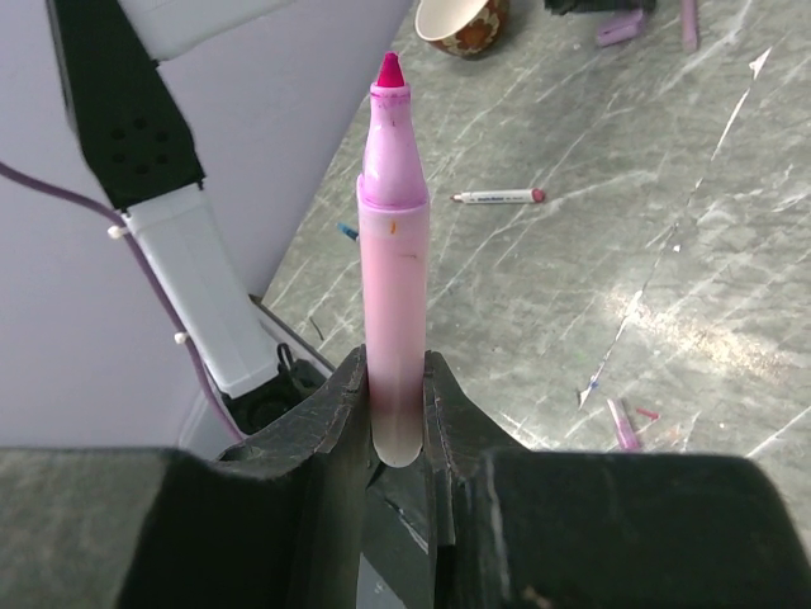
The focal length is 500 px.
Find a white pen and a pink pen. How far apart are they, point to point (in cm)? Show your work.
White pen: pixel (530, 196), depth ≈ 48.3 cm
Pink pen: pixel (393, 190), depth ≈ 9.5 cm
Gap across the image ≈ 14.2 cm
Depth gap = 48.3 − 9.5 = 38.8 cm
Distance = √(gap across the image² + depth gap²) = √(14.2² + 38.8²) = 41.3 cm
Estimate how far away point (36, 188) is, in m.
0.556
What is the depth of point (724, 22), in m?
0.418
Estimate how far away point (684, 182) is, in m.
0.399
